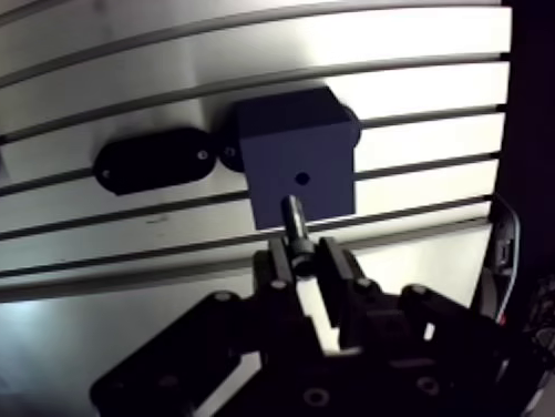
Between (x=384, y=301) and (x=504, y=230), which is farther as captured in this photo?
(x=504, y=230)

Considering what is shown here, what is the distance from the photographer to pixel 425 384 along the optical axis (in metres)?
0.08

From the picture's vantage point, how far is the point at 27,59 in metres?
0.28

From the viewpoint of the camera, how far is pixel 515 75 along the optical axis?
1275mm

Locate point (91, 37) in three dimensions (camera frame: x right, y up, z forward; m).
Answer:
(-0.135, 0.129, 0.276)

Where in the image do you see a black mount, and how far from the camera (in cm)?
[154, 161], 32.6 cm

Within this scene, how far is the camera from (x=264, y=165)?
27.8cm

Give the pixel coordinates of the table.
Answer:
(148, 323)

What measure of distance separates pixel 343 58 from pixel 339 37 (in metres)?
0.02

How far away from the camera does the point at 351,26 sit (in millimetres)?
299

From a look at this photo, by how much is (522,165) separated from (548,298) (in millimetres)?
951

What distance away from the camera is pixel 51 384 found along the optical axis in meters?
0.50

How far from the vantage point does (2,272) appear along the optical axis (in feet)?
1.31

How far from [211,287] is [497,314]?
1.154 ft

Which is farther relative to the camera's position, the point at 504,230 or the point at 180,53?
the point at 504,230

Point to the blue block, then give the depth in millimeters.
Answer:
(297, 144), 273 millimeters

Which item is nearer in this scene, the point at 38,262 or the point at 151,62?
the point at 151,62

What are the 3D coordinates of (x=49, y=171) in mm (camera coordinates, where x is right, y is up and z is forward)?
(-199, 33, 334)

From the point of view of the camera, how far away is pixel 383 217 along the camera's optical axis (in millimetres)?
410

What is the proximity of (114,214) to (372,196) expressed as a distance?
9.47 inches
